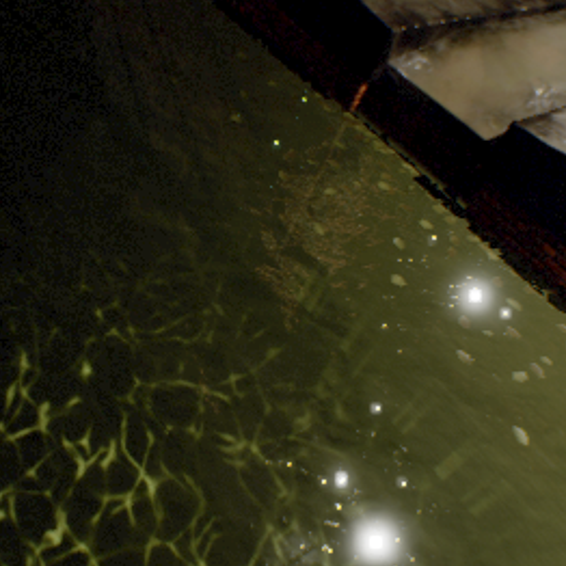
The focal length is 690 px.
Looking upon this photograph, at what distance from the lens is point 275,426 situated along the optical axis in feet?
31.6

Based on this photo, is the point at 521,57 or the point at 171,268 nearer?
the point at 521,57

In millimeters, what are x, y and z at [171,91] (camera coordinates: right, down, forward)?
(-1858, -3076, 10999)

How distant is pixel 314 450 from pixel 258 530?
1354 millimetres

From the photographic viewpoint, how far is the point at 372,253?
9.32m

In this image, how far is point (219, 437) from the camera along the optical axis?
9.44 metres

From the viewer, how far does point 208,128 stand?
10.6 meters

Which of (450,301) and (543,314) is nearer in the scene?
(543,314)

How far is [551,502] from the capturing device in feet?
27.3

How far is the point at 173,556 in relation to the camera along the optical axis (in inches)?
330

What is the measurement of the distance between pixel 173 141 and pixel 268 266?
2752 millimetres

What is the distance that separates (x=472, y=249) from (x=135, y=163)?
6.20 metres

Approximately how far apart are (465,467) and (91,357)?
5104 millimetres

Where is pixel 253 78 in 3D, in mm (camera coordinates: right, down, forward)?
(-478, -2806, 9618)

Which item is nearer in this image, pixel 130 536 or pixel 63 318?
pixel 130 536

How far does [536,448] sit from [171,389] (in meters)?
4.54

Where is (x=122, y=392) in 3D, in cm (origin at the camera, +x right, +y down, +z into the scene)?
(-232, 155, 950)

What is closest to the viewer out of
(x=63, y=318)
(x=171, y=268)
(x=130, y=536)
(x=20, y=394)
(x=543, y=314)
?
(x=543, y=314)

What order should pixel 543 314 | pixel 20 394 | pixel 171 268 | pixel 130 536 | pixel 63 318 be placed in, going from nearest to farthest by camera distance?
pixel 543 314 < pixel 130 536 < pixel 20 394 < pixel 63 318 < pixel 171 268

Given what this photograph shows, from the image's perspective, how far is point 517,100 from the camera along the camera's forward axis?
816 cm

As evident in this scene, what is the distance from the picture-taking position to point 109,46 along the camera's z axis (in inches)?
469

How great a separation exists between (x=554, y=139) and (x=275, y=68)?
368 cm

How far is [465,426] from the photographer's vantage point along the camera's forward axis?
348 inches
